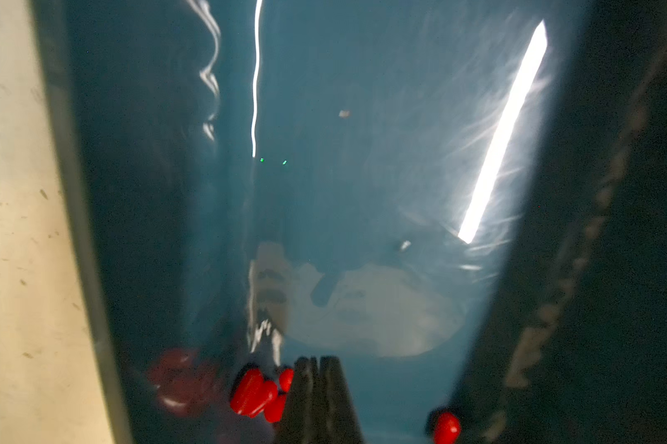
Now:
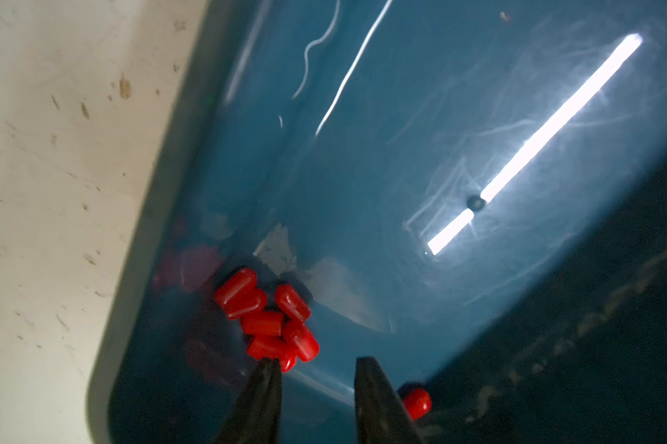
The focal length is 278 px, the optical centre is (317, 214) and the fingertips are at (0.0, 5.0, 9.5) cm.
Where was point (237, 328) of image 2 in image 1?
[264, 417]
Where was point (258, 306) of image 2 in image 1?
[272, 396]
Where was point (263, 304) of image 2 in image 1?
[276, 392]
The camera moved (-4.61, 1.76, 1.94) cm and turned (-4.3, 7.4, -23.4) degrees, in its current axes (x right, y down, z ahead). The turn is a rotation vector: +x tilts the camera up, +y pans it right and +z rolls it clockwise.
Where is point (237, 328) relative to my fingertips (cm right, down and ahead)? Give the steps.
In image 1: (264, 417)
Lens distortion: small
Without the rotation = (264, 417) rotated by (4.3, -7.4, 23.4) degrees = (156, 352)
Shift in x = 156 - 237 = -81 px
Pixels from centre = 156 - 317 = -161 px
Depth = (focal length * move right - pixels from centre * move ahead) / shift = (278 * (-4.61) - (-161) * 1.94) / (-81) = (-1281.58 - (-312.34)) / (-81) = -969.24 / (-81) = 12.0 cm
Right of the camera: about -3.4 cm
Down from the camera: about 4.6 cm
Offset = (right, down, depth) - fingertips = (-3.4, 4.6, 12.0) - (0.0, 5.0, 9.5) = (-3.4, -0.4, 2.5) cm
Would the fingertips close on that exact spot? no
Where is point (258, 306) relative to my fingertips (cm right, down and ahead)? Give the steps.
In image 1: (272, 396)
Lens distortion: small
Without the rotation = (272, 396) rotated by (4.3, -7.4, 23.4) degrees = (172, 336)
Shift in x = 172 - 258 = -86 px
Pixels from centre = 172 - 317 = -145 px
Depth = (focal length * move right - pixels from centre * move ahead) / shift = (278 * (-4.61) - (-145) * 1.94) / (-86) = (-1281.58 - (-281.3)) / (-86) = -1000.28 / (-86) = 11.6 cm
Right of the camera: about -2.5 cm
Down from the camera: about 3.6 cm
Offset = (right, down, depth) - fingertips = (-2.5, 3.6, 11.6) - (0.0, 5.0, 9.5) = (-2.5, -1.4, 2.1) cm
Would the fingertips close on that exact spot? no
